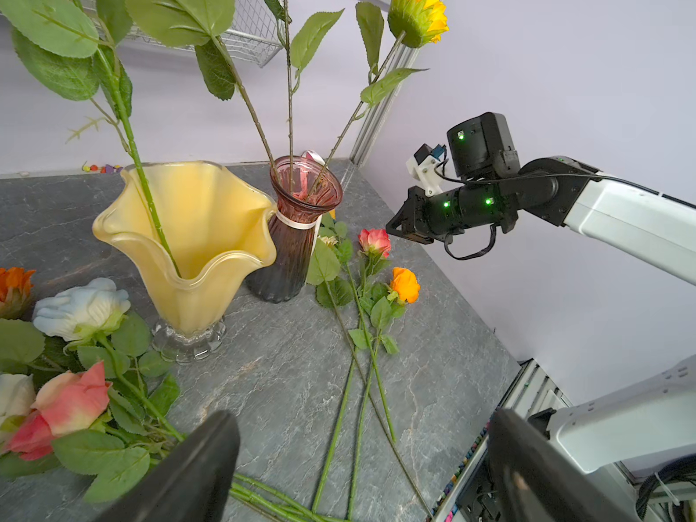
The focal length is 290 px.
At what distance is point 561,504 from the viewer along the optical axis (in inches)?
2.37

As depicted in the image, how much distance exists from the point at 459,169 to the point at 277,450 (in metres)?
0.40

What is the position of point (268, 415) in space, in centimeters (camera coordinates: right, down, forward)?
(-10.7, 19.6, 40.8)

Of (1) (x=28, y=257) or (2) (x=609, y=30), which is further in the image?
(2) (x=609, y=30)

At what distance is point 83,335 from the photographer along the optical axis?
1.117 feet

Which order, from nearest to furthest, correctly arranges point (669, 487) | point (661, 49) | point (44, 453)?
point (44, 453)
point (661, 49)
point (669, 487)

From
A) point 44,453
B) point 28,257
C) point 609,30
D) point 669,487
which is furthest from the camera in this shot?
point 669,487

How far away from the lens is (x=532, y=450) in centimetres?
7.1

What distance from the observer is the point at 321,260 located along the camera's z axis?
0.54m

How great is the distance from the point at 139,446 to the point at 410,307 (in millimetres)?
481

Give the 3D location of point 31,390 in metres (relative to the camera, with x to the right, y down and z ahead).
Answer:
(-0.315, 0.121, 0.308)

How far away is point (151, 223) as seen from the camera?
29.8 centimetres

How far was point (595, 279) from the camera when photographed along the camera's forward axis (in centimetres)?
56.0

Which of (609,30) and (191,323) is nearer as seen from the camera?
(191,323)

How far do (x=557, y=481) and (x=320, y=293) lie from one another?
0.50m

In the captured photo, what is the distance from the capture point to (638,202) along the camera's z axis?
0.25 m

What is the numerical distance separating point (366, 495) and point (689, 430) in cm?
35.2

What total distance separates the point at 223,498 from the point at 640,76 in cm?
72.6

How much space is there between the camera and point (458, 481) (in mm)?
456

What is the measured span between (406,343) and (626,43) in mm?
605

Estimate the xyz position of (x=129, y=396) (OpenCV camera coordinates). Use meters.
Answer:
(-0.243, 0.141, 0.341)

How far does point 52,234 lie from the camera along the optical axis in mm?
436

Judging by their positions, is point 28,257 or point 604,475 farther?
point 604,475
